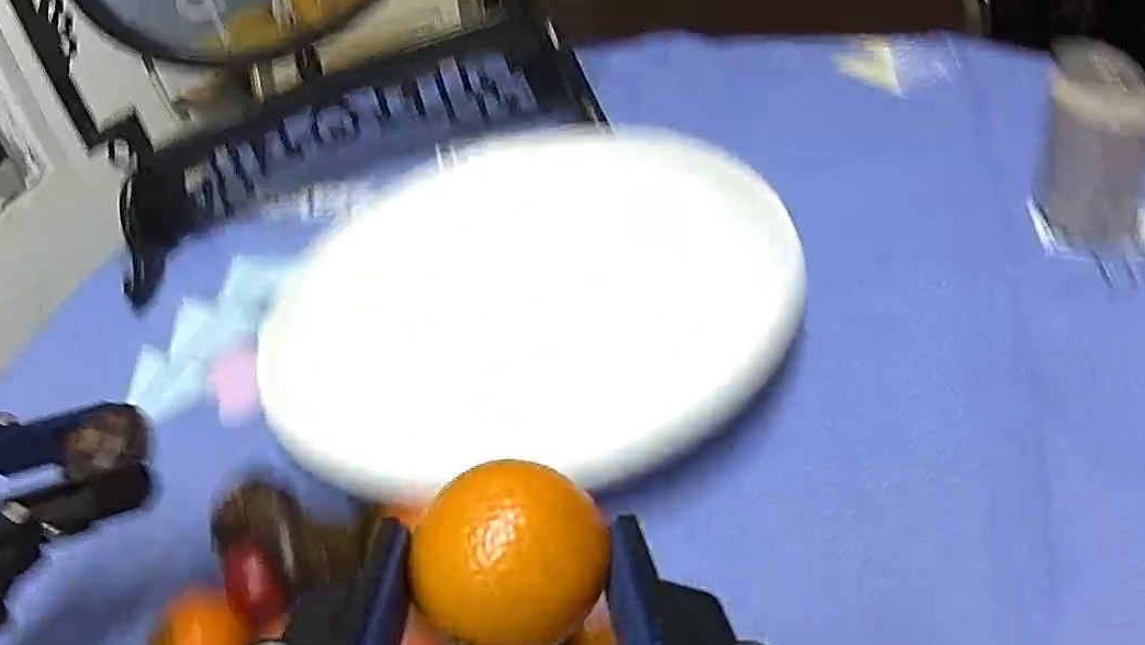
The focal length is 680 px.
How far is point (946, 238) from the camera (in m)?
0.284
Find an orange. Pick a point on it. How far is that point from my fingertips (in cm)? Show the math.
Where the fingertips would meet: pixel (511, 547), depth ≈ 12.9 cm
Orange: pixel (512, 555), depth ≈ 10.6 cm
Forward = object depth − fingertip depth = 10.6 − 12.9 = -2.3 cm
Right of the fingertips ≈ 0.0 cm
Down from the fingertips ≈ -0.5 cm
Total distance = √(forward² + right² + down²) = √((-2.3)² + 0.0² + (-0.5)²) = 2.4 cm
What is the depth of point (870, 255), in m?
0.294
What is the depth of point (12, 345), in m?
1.106
